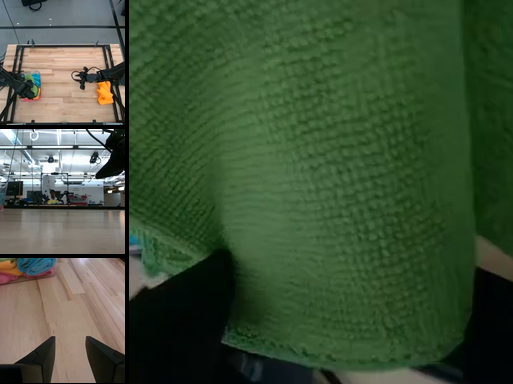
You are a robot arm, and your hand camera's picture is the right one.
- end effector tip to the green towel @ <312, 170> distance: 4.3 cm
